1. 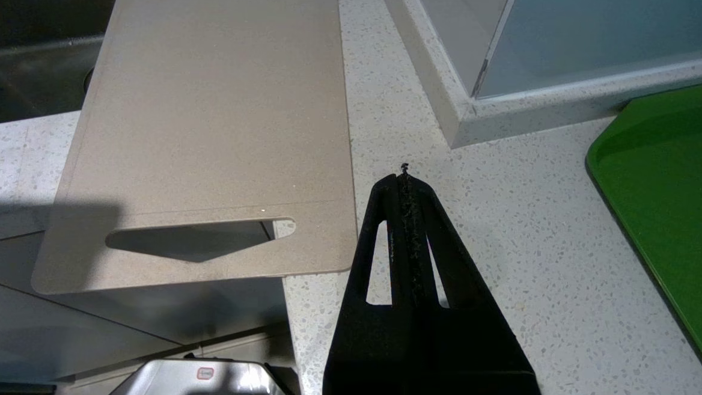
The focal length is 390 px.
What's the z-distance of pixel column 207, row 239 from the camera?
33.5 centimeters.

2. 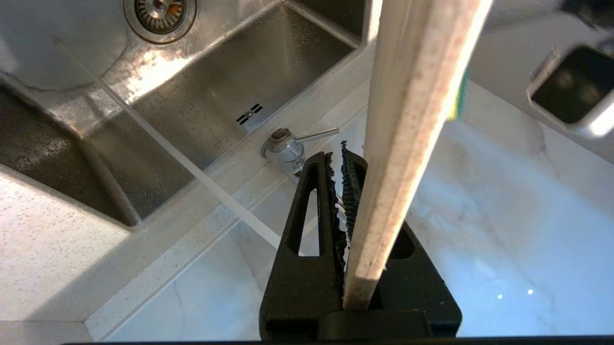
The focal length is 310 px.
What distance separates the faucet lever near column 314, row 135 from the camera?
59.0 centimeters.

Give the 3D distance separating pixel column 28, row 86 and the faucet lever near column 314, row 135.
42.1 centimeters.

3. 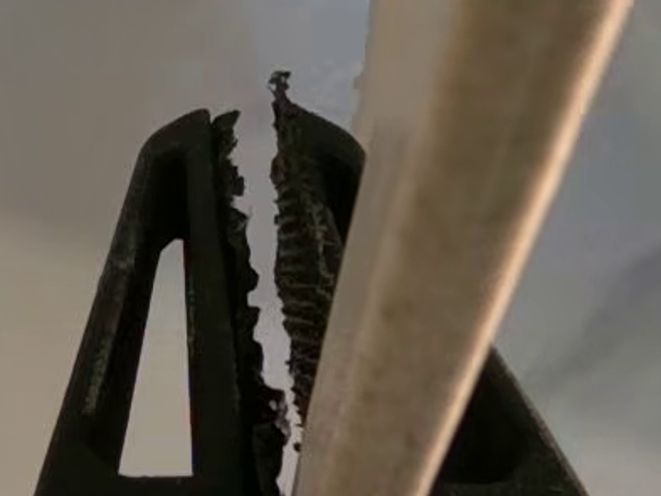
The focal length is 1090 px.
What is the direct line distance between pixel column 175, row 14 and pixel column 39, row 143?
14.1 centimeters.

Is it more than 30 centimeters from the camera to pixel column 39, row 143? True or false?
True.

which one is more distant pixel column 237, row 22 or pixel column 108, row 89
Pixel column 237, row 22.

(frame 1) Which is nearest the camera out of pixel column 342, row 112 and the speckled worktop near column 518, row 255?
The speckled worktop near column 518, row 255.

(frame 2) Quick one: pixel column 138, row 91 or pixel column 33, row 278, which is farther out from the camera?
Pixel column 138, row 91.

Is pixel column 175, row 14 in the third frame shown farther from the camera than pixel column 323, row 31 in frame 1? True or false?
True.

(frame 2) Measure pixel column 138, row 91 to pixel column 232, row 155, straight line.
20.2 centimeters.

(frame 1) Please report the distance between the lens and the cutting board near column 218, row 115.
38.7 centimeters.

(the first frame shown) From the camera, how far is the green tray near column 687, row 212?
32.2 centimeters.

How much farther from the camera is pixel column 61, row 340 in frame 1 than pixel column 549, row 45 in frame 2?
18.0 centimeters.

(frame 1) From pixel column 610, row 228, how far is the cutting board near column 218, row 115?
37.3 centimeters.

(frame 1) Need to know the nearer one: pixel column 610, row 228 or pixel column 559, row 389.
Pixel column 559, row 389.

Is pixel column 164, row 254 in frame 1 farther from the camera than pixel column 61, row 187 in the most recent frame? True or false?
False.

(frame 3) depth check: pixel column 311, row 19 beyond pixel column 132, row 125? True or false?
True.

